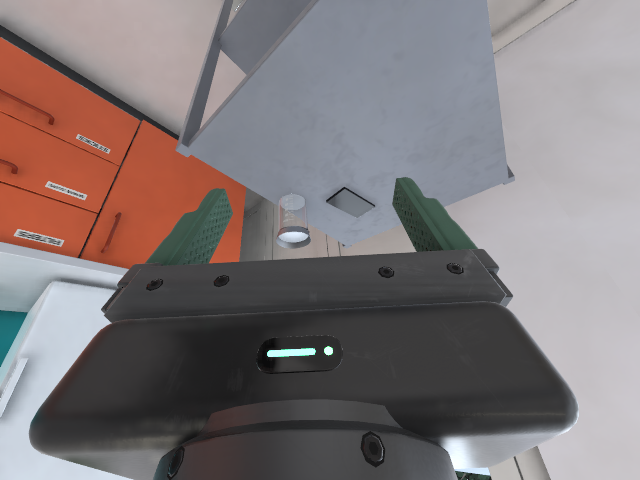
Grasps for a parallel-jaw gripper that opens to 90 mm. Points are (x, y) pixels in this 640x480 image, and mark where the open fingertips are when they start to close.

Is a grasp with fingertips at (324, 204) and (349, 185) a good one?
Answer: No

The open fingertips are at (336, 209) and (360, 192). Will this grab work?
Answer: Yes

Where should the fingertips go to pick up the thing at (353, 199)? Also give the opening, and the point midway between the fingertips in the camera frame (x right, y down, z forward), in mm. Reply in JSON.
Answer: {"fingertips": [[336, 210], [363, 193]], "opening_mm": 90, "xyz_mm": [76, -97, 614]}

